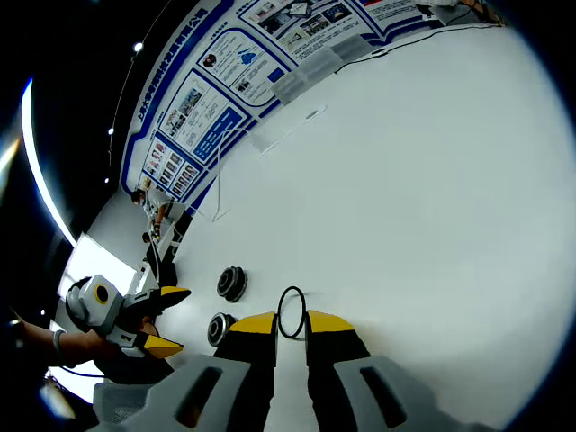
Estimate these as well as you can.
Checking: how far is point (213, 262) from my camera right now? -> 32.9 cm.
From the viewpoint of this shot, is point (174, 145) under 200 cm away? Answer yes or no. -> No.
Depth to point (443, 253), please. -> 9.0 cm.
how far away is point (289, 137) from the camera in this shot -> 45.3 cm.
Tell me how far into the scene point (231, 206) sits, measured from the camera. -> 44.1 cm.
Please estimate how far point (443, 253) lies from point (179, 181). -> 363.3 cm.
